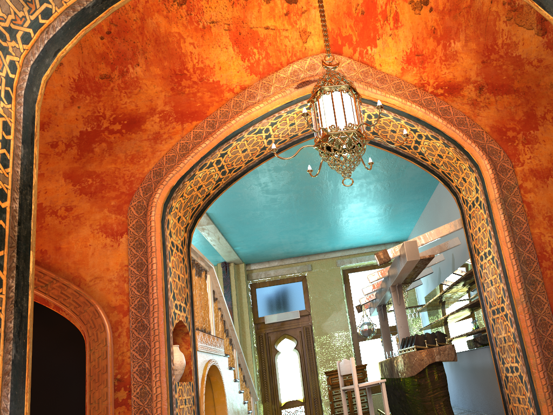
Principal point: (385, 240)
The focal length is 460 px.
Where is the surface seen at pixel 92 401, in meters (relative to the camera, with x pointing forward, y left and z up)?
(4.17, 2.65, -1.46)

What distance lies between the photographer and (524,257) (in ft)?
16.7

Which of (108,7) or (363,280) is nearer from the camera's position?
(108,7)

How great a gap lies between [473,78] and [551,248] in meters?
2.31

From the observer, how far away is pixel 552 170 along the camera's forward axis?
545 centimetres

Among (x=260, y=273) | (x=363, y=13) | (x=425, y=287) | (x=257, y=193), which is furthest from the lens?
(x=260, y=273)

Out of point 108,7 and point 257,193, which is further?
point 257,193

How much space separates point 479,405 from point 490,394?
75cm

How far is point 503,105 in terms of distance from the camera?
5.63m

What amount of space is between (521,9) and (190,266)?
5.11 metres

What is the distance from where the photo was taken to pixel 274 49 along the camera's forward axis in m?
5.22

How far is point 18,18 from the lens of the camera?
2529 mm

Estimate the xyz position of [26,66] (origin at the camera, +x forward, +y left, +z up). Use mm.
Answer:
(2669, 2111, 1008)

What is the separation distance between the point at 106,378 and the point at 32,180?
7.74ft

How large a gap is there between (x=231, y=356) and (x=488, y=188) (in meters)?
5.37

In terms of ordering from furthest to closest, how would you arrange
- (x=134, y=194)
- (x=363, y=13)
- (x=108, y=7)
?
(x=363, y=13)
(x=134, y=194)
(x=108, y=7)

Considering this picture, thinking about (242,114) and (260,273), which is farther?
(260,273)

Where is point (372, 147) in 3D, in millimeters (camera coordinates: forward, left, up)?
(7243, 262, 1467)

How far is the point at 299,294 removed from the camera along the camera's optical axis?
1259cm

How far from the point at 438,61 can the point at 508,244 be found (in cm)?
242

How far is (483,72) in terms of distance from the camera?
5705 mm

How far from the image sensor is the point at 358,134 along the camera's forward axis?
4.11 meters

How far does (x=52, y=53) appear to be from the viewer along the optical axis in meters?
2.82
